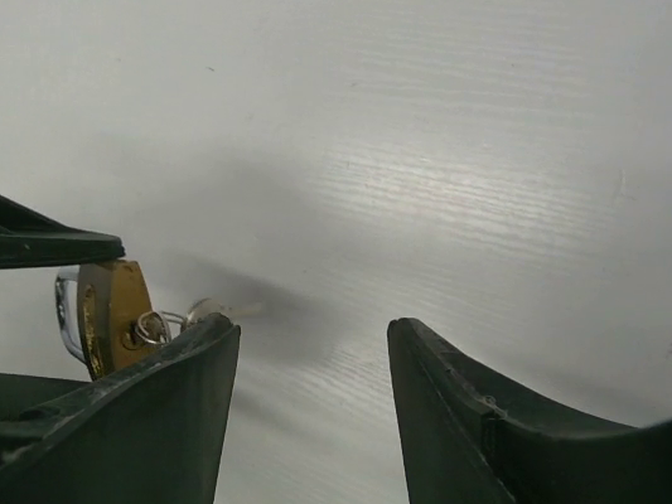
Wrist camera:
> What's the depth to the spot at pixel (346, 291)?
Approximately 284 mm
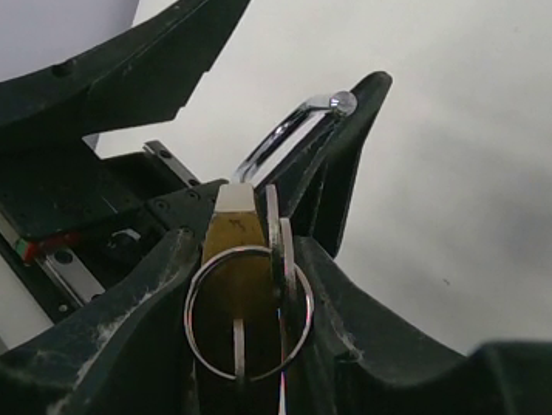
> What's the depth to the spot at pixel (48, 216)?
Approximately 192 mm
